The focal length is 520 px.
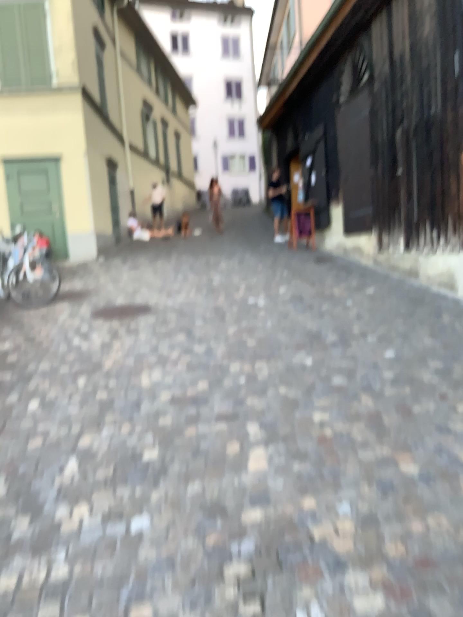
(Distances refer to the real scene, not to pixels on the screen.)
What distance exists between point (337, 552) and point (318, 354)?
2.57 metres

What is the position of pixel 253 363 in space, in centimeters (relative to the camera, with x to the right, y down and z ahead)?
(19, 52, 433)

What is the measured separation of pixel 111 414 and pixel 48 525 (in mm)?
1173

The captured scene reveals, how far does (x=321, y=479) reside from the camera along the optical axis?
8.19 ft

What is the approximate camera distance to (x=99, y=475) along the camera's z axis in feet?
8.77

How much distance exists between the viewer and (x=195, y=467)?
8.82 ft

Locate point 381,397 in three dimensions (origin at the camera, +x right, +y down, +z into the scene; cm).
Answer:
(99, 63, 344)

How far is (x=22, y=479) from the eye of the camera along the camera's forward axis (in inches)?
105

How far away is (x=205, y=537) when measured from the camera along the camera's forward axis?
6.96 feet

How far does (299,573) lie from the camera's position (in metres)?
1.88

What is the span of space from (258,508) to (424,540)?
684mm

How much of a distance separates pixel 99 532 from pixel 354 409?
173cm

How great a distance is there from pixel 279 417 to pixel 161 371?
4.42ft

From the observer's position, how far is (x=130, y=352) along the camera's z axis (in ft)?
15.9

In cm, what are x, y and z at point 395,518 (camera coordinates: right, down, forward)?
(68, 89, 216)

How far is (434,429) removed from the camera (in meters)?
2.94

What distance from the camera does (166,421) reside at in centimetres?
329

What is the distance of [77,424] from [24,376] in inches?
49.3
